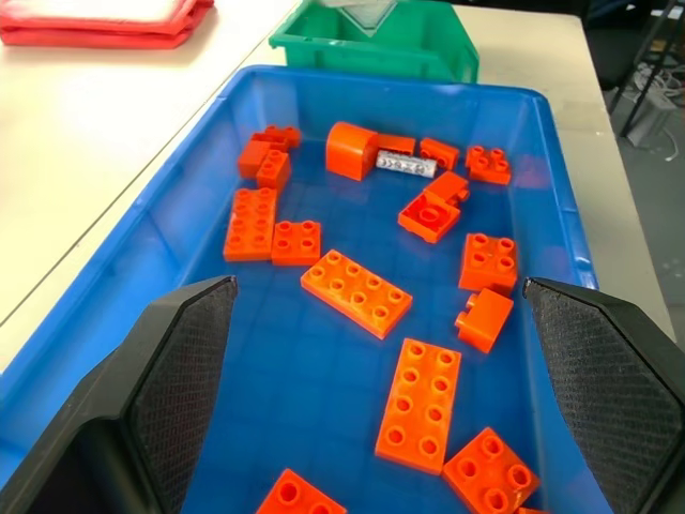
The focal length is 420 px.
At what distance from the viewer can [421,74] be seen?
0.319 m

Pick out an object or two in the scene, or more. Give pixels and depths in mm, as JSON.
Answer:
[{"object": "battery", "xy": [405, 164], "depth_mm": 314}, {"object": "short orange cylinder", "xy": [351, 147], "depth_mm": 302}]

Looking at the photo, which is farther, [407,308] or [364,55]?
[364,55]

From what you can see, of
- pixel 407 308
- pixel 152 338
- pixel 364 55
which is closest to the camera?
pixel 152 338

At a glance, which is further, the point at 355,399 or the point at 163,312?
the point at 355,399

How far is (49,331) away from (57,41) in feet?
1.646

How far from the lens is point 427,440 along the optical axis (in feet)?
0.601

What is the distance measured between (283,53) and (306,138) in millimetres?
202

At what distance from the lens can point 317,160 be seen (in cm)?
33.4

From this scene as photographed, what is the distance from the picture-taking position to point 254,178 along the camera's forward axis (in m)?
0.312

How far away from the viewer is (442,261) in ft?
0.861

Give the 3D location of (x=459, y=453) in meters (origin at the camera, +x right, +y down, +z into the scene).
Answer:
(0.049, 0.083, 0.179)

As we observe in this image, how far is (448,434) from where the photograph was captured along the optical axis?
0.193 meters

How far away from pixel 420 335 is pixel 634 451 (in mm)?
165

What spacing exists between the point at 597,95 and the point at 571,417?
18.03 inches

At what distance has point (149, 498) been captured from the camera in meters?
0.060

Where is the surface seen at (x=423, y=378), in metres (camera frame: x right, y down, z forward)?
(0.038, 0.058, 0.203)

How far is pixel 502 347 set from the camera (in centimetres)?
22.1
